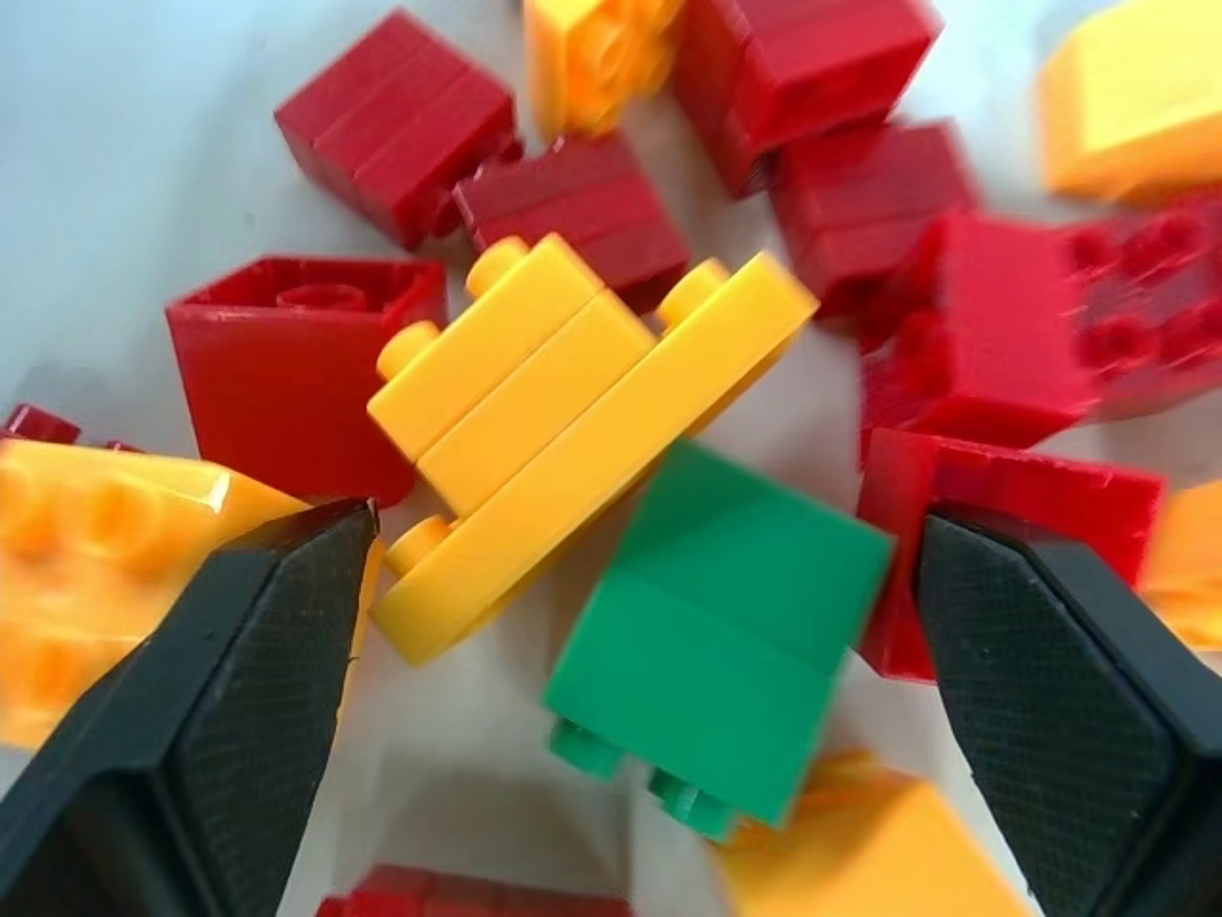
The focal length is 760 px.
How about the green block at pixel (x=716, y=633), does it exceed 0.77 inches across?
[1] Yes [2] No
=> 1
